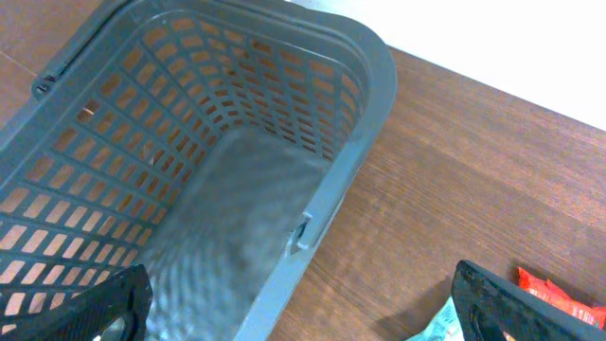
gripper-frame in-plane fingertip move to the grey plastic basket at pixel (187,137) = Left by 178 mm, down by 88 mm.
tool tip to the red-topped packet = 442 mm.
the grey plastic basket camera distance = 467 mm.
